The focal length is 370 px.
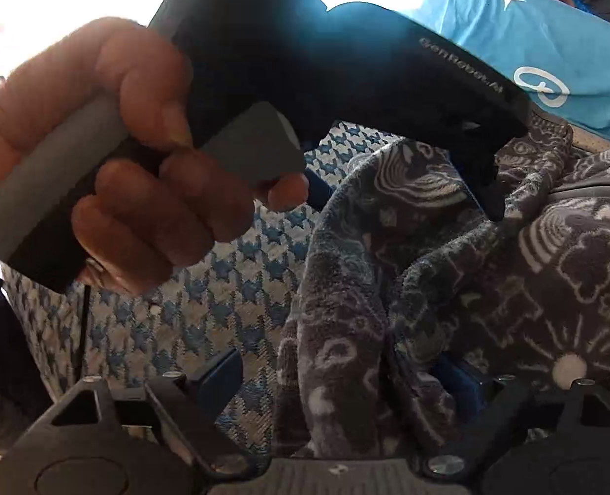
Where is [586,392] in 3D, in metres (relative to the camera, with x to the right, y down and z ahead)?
(0.068, 0.035, 0.065)

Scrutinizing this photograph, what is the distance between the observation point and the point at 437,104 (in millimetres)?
117

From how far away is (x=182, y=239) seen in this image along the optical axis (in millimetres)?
100

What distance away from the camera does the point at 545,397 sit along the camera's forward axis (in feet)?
0.224

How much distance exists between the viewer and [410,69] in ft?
0.358

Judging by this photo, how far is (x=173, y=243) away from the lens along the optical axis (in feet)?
0.326

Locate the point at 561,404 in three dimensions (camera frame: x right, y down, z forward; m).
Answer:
(0.058, 0.036, 0.063)

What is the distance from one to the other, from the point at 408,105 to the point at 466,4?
0.405 meters

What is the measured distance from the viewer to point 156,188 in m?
0.093

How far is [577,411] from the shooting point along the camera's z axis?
5.8 cm

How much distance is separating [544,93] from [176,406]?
19.01 inches

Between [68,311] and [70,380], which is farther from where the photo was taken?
[68,311]

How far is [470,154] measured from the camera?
0.136 m

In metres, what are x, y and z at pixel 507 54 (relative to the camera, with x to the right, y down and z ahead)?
(0.247, -0.249, 0.364)

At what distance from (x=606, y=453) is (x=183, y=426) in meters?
0.083

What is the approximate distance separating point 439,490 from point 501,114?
11.8 centimetres

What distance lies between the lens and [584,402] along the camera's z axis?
63mm

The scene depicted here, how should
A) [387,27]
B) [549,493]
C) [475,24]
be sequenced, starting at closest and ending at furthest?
[549,493] < [387,27] < [475,24]

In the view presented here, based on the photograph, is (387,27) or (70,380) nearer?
(387,27)

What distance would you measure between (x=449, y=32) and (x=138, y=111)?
0.463 m

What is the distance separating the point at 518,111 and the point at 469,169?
0.037 meters

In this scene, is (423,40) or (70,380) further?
(70,380)

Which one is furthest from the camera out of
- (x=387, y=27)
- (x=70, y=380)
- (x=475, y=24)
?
(x=475, y=24)
